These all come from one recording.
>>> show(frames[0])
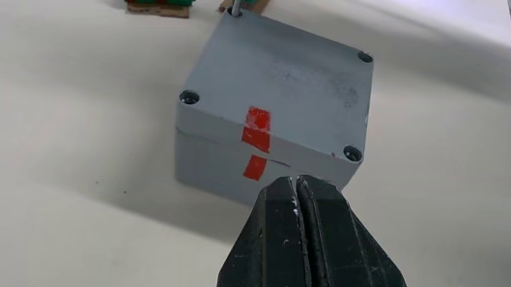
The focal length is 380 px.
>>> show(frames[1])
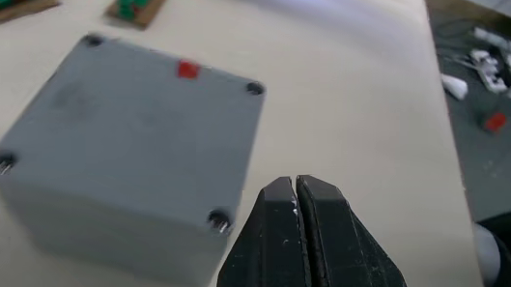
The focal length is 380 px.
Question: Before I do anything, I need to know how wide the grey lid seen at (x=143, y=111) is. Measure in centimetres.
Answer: 7.0

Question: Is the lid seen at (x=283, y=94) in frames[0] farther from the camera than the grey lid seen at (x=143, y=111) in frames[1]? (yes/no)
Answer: yes

